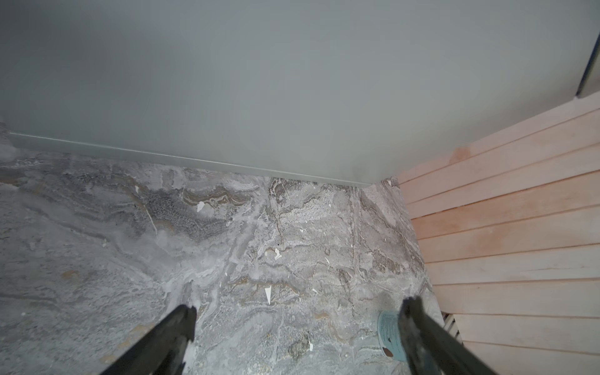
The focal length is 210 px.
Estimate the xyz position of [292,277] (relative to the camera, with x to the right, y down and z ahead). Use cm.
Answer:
(-0.3, 11.1, 29.7)

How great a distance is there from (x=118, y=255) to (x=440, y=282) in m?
0.796

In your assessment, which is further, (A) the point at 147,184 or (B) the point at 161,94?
(A) the point at 147,184

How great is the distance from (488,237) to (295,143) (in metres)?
0.647

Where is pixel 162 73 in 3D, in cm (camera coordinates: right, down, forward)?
(-8.3, -7.1, 13.4)

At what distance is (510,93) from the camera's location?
23.6 centimetres

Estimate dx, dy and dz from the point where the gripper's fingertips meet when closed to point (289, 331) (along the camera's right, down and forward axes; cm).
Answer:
(-0.5, 11.4, 17.6)

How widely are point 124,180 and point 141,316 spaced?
4.68 inches

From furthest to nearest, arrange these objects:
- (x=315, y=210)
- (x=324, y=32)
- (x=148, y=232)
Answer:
(x=315, y=210)
(x=148, y=232)
(x=324, y=32)

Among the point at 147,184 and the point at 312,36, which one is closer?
the point at 312,36

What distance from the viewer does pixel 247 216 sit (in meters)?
0.281

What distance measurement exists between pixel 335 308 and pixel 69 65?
37.2cm

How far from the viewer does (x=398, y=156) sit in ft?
1.168

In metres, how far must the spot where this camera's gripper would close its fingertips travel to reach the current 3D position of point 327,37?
0.150

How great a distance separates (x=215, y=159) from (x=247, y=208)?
0.241 feet

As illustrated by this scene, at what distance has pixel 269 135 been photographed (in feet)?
0.729

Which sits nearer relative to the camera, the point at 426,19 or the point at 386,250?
the point at 426,19

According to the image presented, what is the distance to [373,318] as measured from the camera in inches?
15.20

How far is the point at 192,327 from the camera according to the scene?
9.5 centimetres

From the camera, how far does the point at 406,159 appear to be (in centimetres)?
37.8

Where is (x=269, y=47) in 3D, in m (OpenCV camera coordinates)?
(-0.016, -0.085, 0.131)

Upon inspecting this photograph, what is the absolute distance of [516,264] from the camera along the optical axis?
53.9 cm

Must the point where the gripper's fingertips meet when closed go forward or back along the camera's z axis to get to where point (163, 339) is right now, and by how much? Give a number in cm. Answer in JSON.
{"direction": "back", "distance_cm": 2.1}

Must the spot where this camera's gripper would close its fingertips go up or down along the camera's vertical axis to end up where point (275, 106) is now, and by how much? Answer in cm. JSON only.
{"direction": "up", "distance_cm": 12.1}

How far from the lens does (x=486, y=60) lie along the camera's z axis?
0.180 metres

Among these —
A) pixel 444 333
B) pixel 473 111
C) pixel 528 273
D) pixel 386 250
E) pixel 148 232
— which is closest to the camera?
pixel 444 333

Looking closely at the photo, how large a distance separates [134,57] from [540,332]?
87.6 cm
